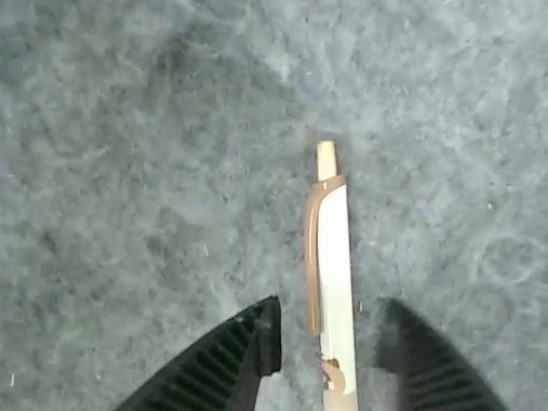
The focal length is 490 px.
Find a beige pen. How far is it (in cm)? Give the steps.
Location: (331, 237)
Edge pixels: (308, 319), (352, 317)
Span in pixels = sqrt((352 - 308)**2 + (319 - 317)**2) = 44 px
Real span ~ 1.4 cm
Distance from the camera = focal length * real span / span in pixels = 490 * 1.4 / 44 = 15.6 cm
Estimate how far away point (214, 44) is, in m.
0.15
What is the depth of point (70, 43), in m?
0.14
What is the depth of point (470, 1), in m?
0.15
